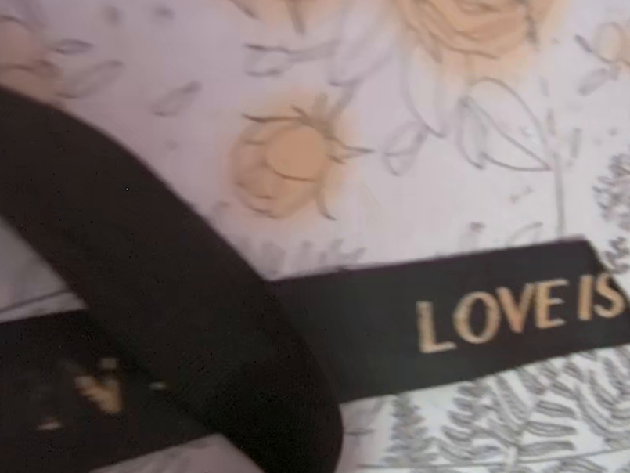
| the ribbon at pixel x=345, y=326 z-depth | 0.103 m. |
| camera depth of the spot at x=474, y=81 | 0.109 m. |
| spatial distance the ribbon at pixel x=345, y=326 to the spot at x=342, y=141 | 0.034 m. |
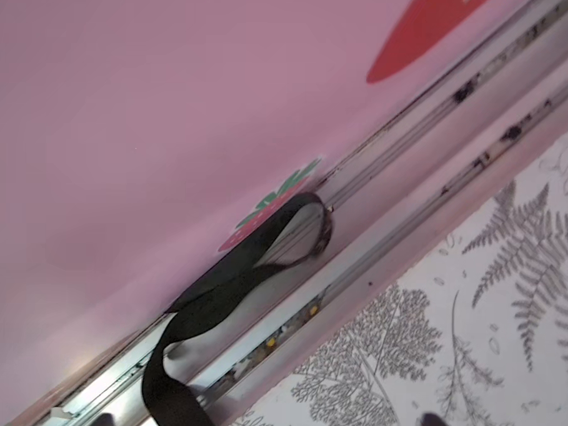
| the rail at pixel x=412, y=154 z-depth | 0.286 m. |
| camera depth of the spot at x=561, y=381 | 0.239 m. |
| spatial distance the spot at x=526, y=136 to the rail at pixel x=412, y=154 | 0.066 m. |
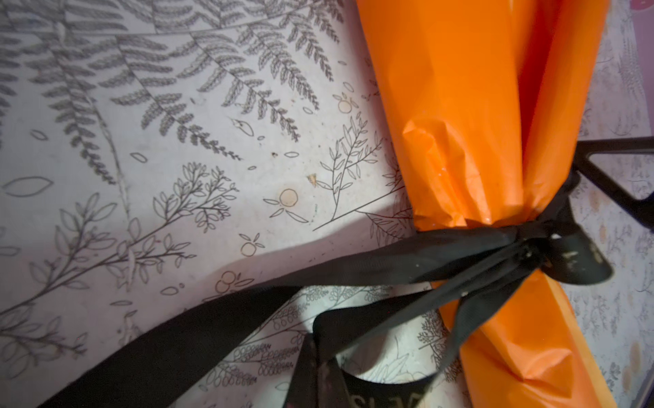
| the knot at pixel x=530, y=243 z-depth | 0.107 m. |
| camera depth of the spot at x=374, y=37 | 0.097 m. |
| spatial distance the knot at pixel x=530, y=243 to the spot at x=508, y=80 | 0.069 m. |
